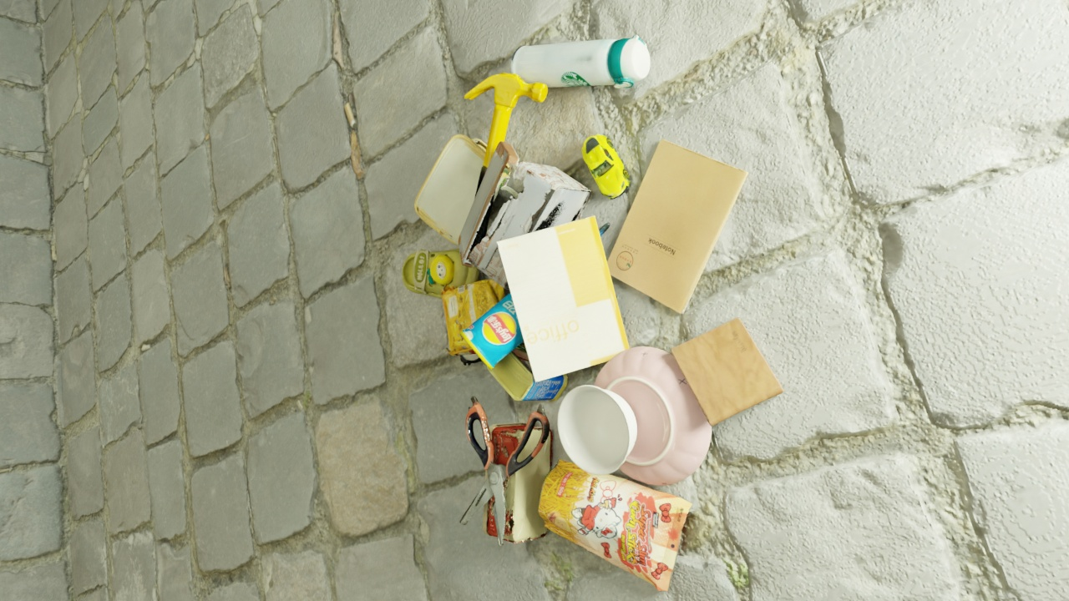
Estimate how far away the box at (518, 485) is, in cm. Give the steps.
Edge pixels: (533, 413), (523, 542)
Real span ≈ 19.4 cm
Span in the image = √((533 − 523)² + (542 − 413)²) = 129 px
Focal length ≈ 770 px
Depth = focal length × real span / span in the image = 770 × 19.4 / 129 = 115.8 cm
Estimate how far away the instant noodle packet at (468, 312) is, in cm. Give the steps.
Edge pixels: (473, 282), (473, 353)
Real span ≈ 11.5 cm
Span in the image = 353 − 282 = 71 px
Depth = focal length × real span / span in the image = 770 × 11.5 / 71 = 124.7 cm
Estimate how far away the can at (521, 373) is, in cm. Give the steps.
Edge pixels: (498, 362), (556, 398)
Real span ≈ 10.5 cm
Span in the image = √((556 − 498)² + (398 − 362)²) = 68 px
Depth = focal length × real span / span in the image = 770 × 10.5 / 68 = 118.9 cm
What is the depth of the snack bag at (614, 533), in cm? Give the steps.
Edge pixels: (539, 498), (678, 547)
Real span ≈ 20.6 cm
Span in the image = √((678 − 539)² + (547 − 498)²) = 147 px
Depth = focal length × real span / span in the image = 770 × 20.6 / 147 = 107.9 cm
